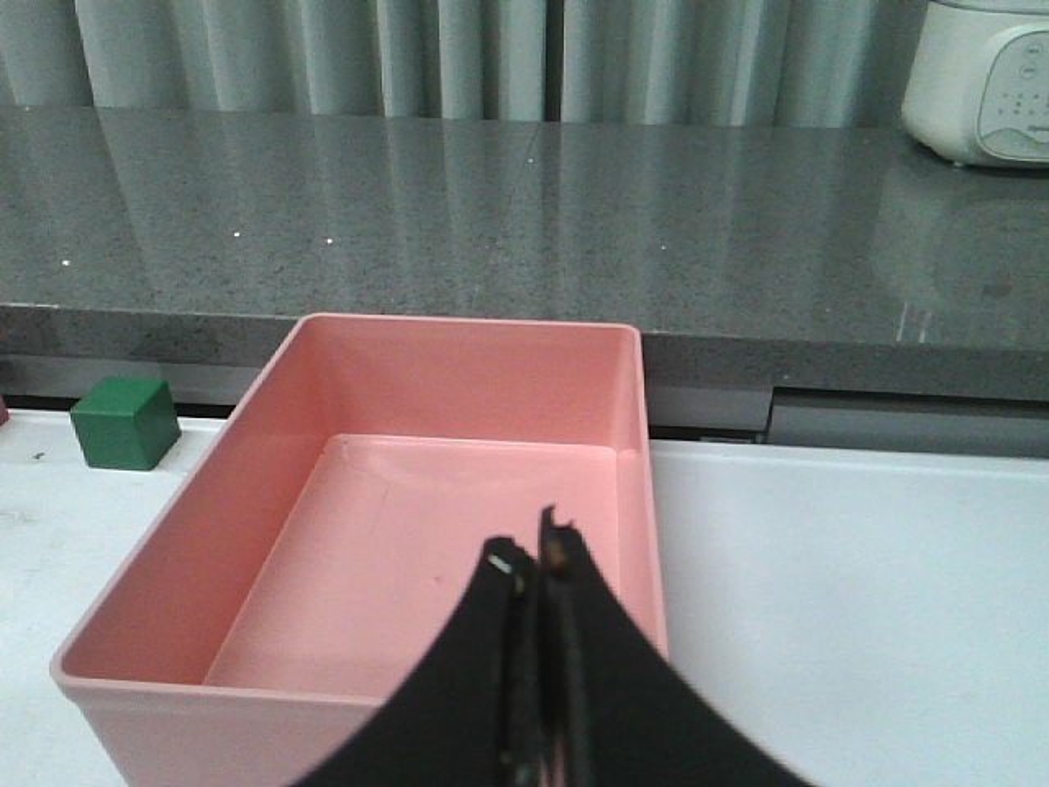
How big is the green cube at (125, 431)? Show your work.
Physical size ≈ 6.6 cm
Edges: (125, 377), (125, 468)
Size in the image = 468 − 377 = 91 px
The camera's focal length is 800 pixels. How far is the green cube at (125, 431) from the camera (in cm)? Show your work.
Distance from the camera = focal length × physical size ÷ size in the image = 800 × 6.6 ÷ 91 = 58.0 cm
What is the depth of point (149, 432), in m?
0.586
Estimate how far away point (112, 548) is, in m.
0.520
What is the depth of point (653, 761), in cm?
6.3
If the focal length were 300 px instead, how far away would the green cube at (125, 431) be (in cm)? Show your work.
Distance from the camera = focal length × physical size ÷ size in the image = 300 × 6.6 ÷ 91 = 21.8 cm
